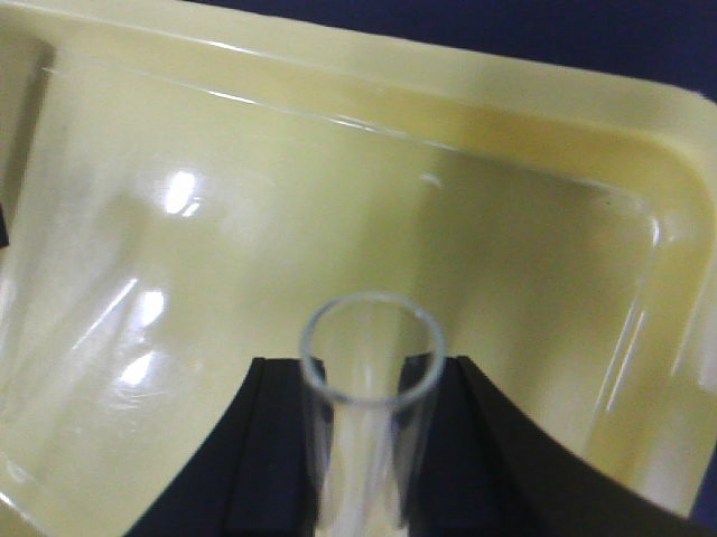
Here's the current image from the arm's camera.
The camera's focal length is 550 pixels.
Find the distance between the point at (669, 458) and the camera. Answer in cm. ~13.6 cm
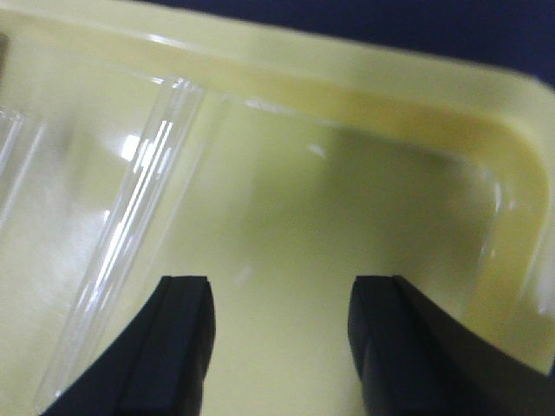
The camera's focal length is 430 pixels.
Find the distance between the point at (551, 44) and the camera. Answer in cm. ~15.8 cm
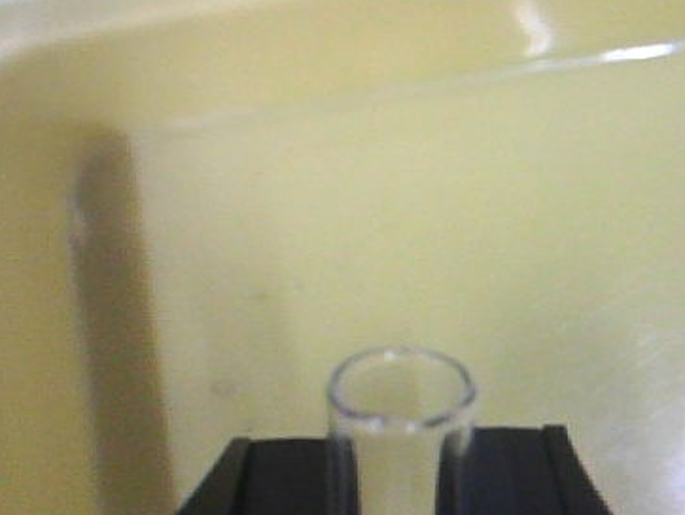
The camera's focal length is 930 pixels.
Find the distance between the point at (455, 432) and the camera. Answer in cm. ~10.8 cm
